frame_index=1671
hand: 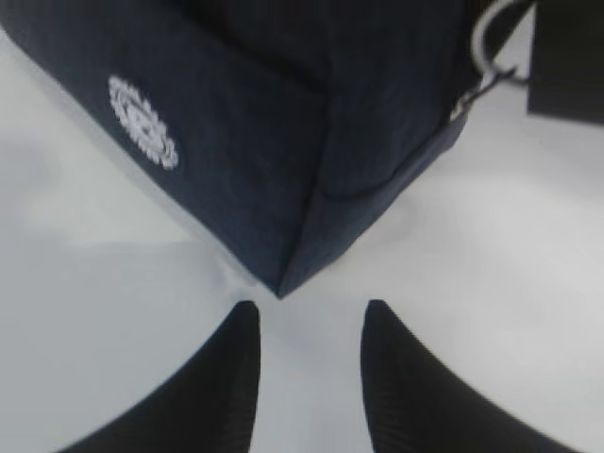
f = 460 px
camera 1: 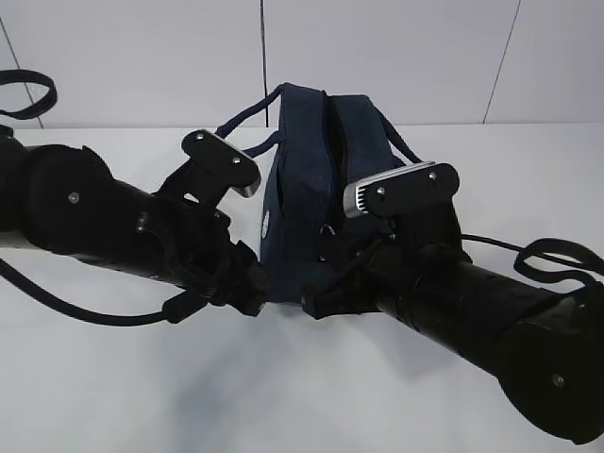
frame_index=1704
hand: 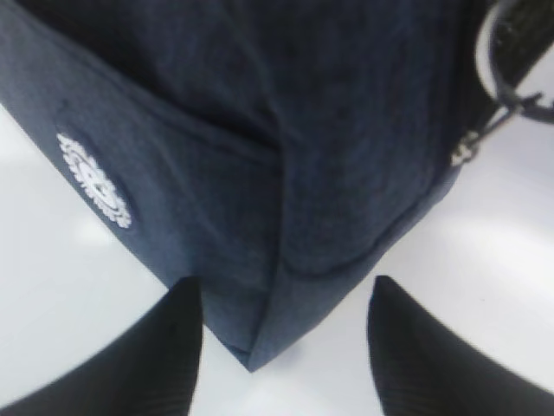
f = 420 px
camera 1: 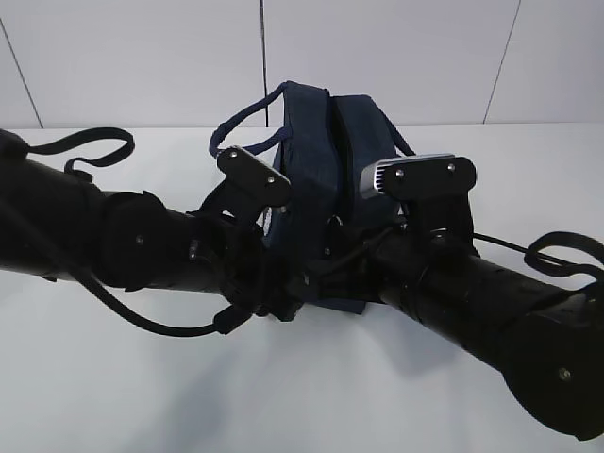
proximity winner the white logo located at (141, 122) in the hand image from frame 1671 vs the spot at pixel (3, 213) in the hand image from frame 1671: the white logo located at (141, 122) in the hand image from frame 1671
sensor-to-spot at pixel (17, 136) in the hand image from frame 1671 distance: 246 millimeters
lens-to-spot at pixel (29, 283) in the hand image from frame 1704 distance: 205 millimeters
